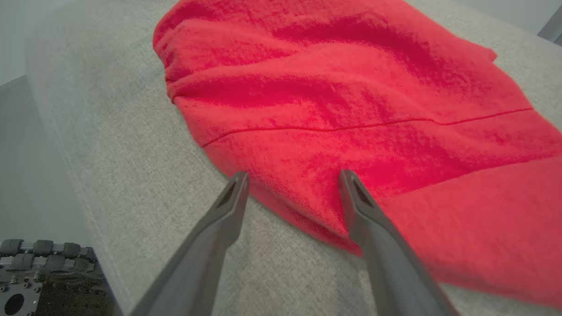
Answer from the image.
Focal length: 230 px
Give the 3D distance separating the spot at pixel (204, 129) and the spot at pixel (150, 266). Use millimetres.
about 80 millimetres
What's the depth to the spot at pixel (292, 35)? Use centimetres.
about 15.6 centimetres
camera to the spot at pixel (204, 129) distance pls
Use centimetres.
about 13.2 centimetres
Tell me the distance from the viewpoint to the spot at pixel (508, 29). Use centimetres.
about 23.9 centimetres
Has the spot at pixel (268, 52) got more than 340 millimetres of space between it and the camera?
no
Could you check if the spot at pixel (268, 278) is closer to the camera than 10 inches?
yes
